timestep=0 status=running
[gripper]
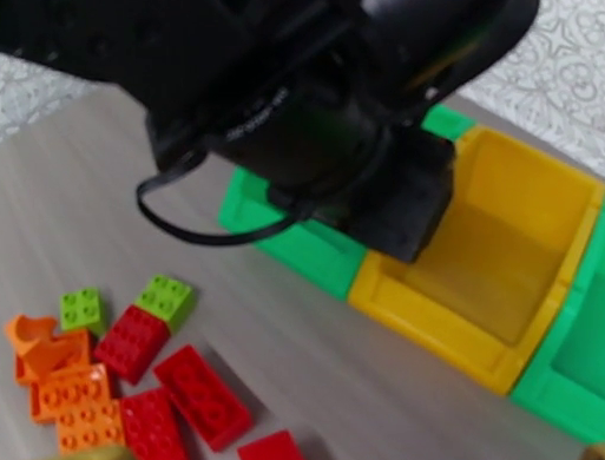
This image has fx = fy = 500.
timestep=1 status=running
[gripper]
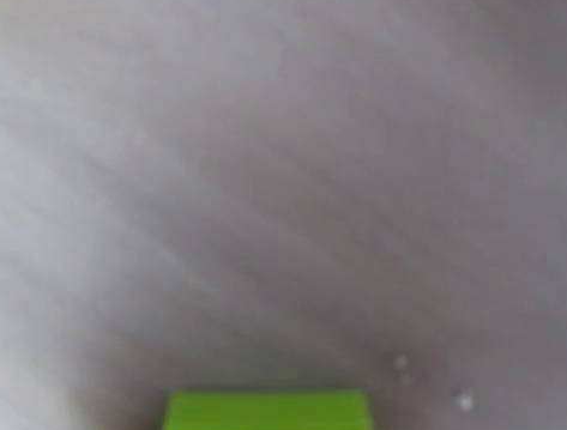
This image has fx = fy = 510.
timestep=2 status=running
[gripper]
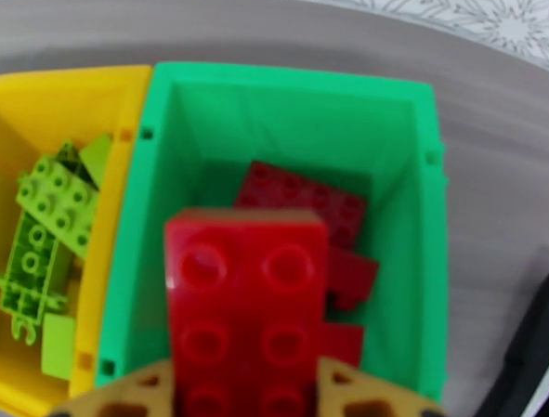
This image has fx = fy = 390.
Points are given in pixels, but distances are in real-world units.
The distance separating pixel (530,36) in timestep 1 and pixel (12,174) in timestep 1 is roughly 7.6 centimeters.
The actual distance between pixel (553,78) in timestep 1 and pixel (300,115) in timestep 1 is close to 3.8 centimeters.
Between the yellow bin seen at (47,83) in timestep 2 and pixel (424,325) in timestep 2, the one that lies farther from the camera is the yellow bin seen at (47,83) in timestep 2.
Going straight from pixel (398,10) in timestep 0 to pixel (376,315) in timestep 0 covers 21.0 centimeters.
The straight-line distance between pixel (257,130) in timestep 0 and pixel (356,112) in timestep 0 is 4.7 centimeters.
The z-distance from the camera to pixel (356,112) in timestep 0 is 18.7 centimeters.
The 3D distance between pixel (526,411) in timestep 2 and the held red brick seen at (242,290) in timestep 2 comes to 19.5 centimeters.
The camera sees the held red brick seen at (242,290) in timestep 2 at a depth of 7.4 centimeters.
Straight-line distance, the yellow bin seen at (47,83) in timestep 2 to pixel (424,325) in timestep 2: 19.2 centimeters.
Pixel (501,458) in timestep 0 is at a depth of 26.5 centimeters.
